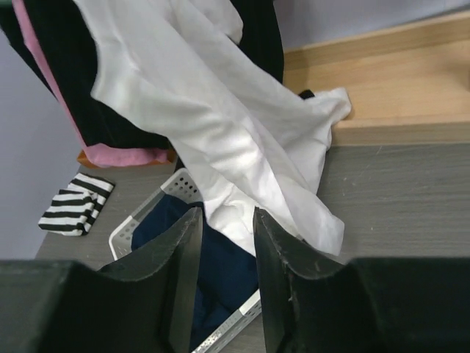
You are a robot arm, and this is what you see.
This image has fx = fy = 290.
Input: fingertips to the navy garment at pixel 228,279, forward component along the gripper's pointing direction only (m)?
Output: ~0.067 m
